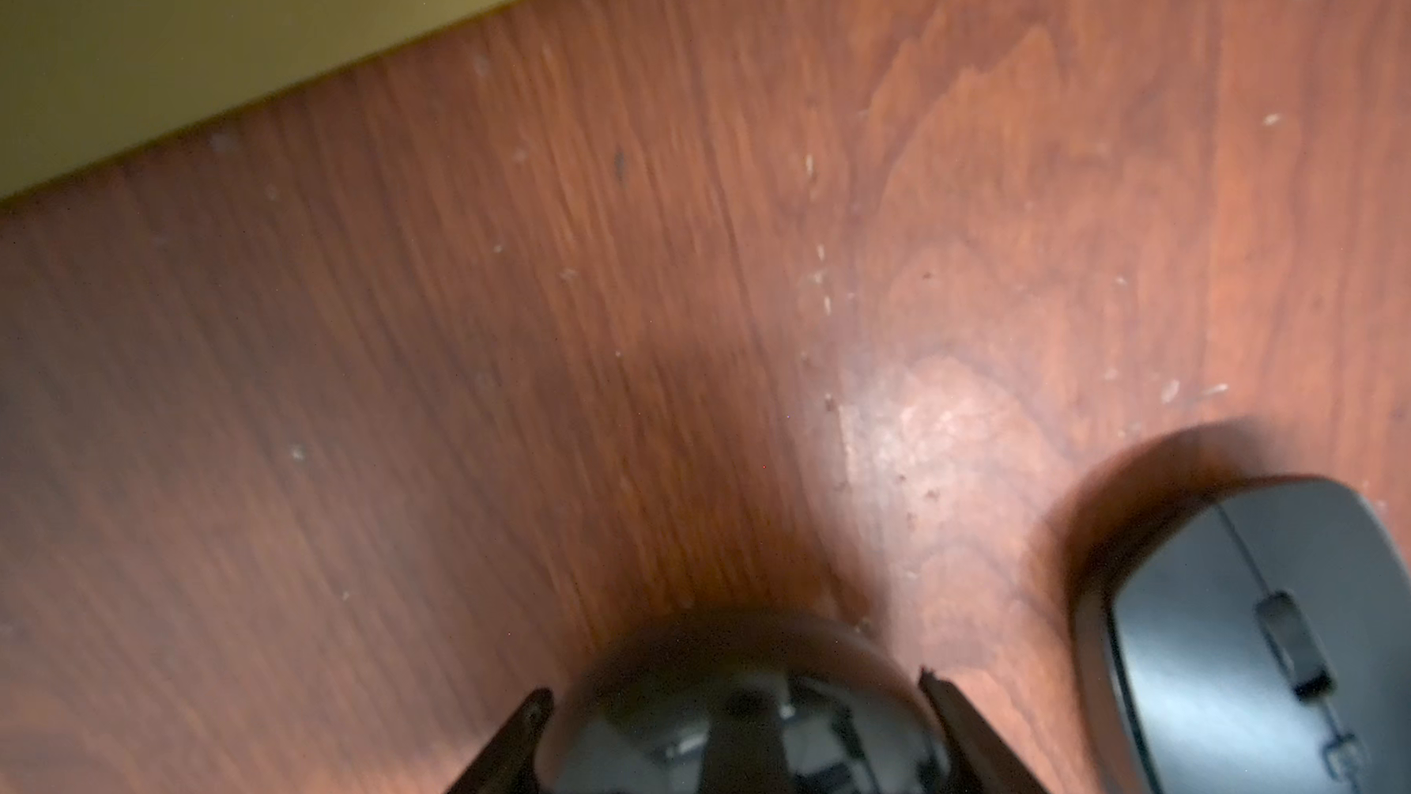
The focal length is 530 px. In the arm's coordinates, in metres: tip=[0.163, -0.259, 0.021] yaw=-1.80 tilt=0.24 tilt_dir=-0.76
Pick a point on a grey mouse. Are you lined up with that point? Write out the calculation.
Grey mouse: at (1259, 664)
Going straight down, the gripper lands at: (739, 666)
Error right in the image ≈ 0.085 m
Error up in the image ≈ 0.010 m
Image right, in the arm's axes = (cos(yaw), sin(yaw)) = (cos(-1.80), sin(-1.80)) = (-0.227, -0.974)
Image up, in the arm's axes = (-sin(yaw), cos(yaw)) = (0.974, -0.227)
Move = error right × image right + error up × image up = 0.085 × (-0.227, -0.974) + 0.010 × (0.974, -0.227) = (-0.010, -0.085) m
Target = tip + move = (0.163, -0.259) + (-0.010, -0.085) = (0.153, -0.344) m
Distance to move = √((-0.010)² + (-0.085)²) = 0.086 m
Lined up (within 0.02 m)? 0.086 ≥ 0.02, so no
